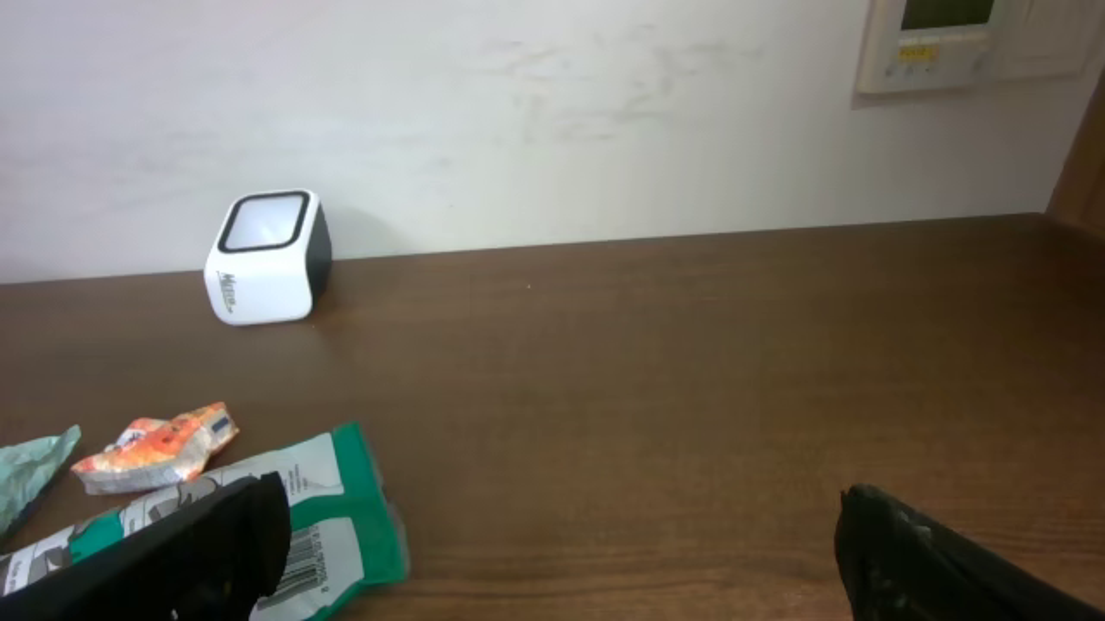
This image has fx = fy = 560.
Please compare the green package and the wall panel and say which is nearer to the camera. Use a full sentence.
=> In the depth comparison of the green package and the wall panel, the closer one is the green package.
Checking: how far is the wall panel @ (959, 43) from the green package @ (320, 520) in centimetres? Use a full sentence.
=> From the wall panel to the green package it is 65.6 cm.
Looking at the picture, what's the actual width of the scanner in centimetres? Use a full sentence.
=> Measured across, the scanner comes to 11.3 cm.
